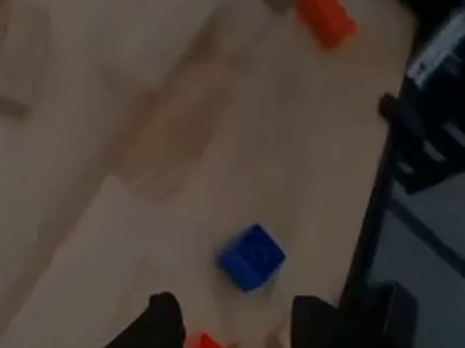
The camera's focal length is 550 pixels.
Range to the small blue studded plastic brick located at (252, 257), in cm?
35.9 centimetres
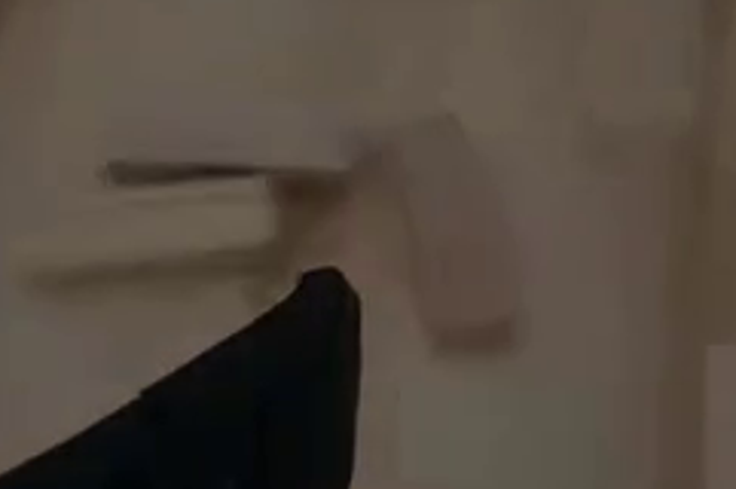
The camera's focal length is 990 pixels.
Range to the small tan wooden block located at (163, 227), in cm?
29.6 centimetres
